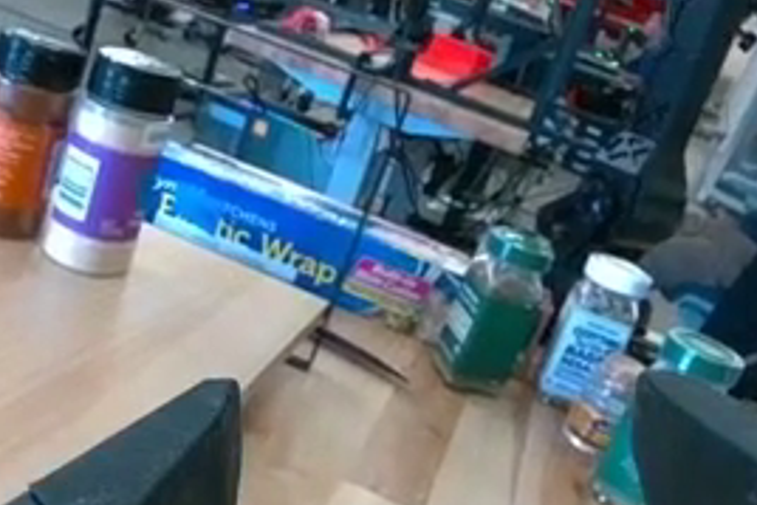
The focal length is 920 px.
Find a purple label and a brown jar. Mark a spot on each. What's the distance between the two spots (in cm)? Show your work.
Purple label: pixel (103, 176), depth ~ 45.5 cm
Brown jar: pixel (21, 131), depth ~ 45.9 cm
Gap across the image ~ 4.8 cm
Depth gap = 45.9 - 45.5 = 0.4 cm
Distance = sqrt(gap across the image**2 + depth gap**2) = sqrt(4.8**2 + 0.4**2) = 4.8 cm
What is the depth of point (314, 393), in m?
0.541
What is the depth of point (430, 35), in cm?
234.8
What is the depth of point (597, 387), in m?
0.597
